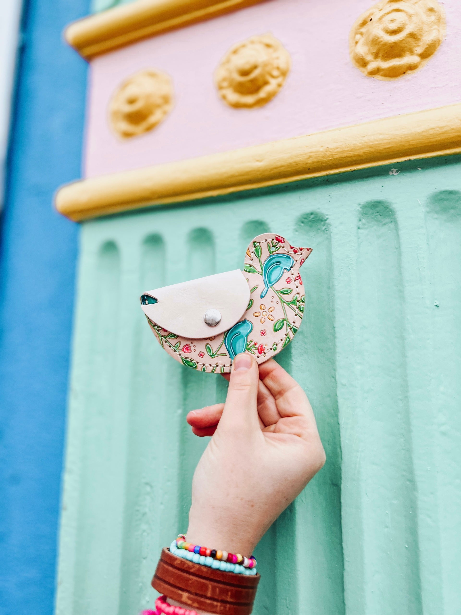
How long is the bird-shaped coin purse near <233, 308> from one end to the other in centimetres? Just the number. 12.2
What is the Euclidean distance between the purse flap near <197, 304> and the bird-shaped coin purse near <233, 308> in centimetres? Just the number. 2.6
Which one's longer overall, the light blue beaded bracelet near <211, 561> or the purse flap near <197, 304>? purse flap
